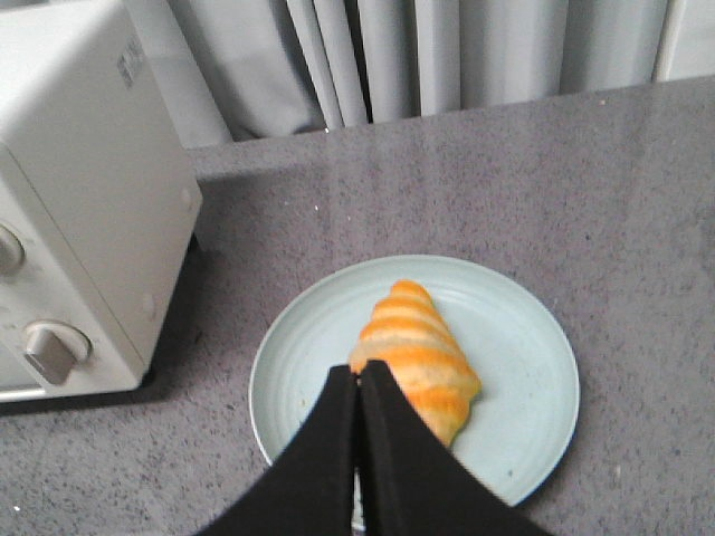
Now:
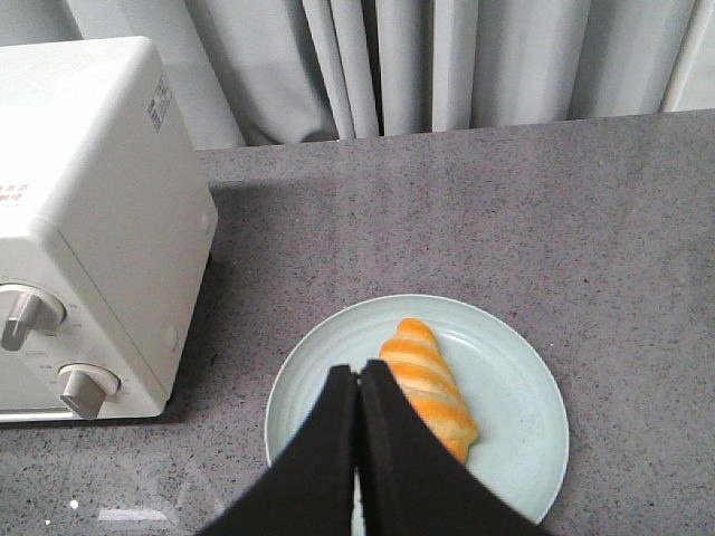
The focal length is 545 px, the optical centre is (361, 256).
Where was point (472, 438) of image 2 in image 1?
[473, 389]
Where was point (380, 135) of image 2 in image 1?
[369, 123]
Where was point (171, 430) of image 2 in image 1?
[152, 408]
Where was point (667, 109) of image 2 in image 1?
[659, 79]
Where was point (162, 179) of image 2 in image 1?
[136, 141]
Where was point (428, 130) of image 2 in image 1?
[417, 114]
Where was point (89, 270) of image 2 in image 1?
[49, 208]
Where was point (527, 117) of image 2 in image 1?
[517, 96]
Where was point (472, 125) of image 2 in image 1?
[461, 107]
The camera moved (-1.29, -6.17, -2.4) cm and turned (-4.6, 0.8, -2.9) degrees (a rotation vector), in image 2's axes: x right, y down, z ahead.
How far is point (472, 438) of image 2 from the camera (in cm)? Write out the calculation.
Same point in image 1: (473, 389)
Lens distortion: small
With the camera's turn undone = (473, 389) rotated by (4.6, -0.8, 2.9) degrees = (458, 348)
Shift in y = 348 - 438 = -90 px
Pixels from centre = 348 - 256 = 92 px
Depth = (focal length × move down - pixels from centre × move ahead) / shift = (545 × (-6.17) - 92 × (-2.4)) / (-90) = (-3362.65 - (-220.8)) / (-90) = -3141.85 / (-90) = 34.9 cm
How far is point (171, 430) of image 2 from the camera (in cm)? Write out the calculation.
Same point in image 1: (152, 408)
Lens distortion: small
With the camera's turn undone = (152, 408) rotated by (4.6, -0.8, 2.9) degrees = (141, 352)
Shift in y = 352 - 430 = -78 px
Pixels from centre = 352 - 256 = 96 px
Depth = (focal length × move down - pixels from centre × move ahead) / shift = (545 × (-6.17) - 96 × (-2.4)) / (-78) = (-3362.65 - (-230.4)) / (-78) = -3132.25 / (-78) = 40.2 cm
